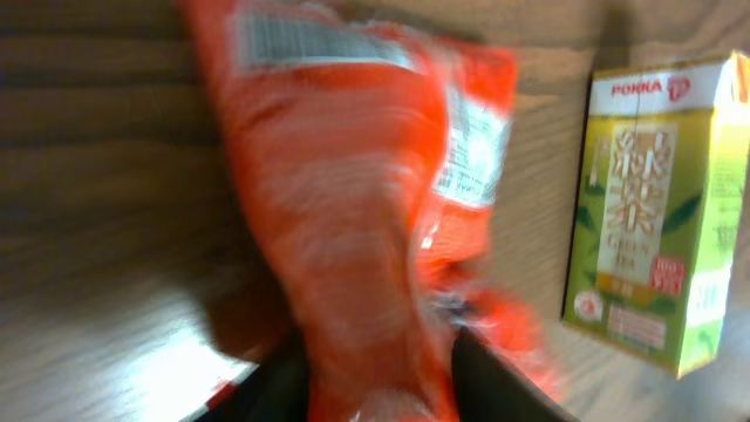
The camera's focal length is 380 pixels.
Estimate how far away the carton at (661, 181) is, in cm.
16.3
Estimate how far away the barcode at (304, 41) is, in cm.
10.5
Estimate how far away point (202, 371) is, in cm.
11.7
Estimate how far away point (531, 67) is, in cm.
16.7
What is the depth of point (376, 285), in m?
0.10
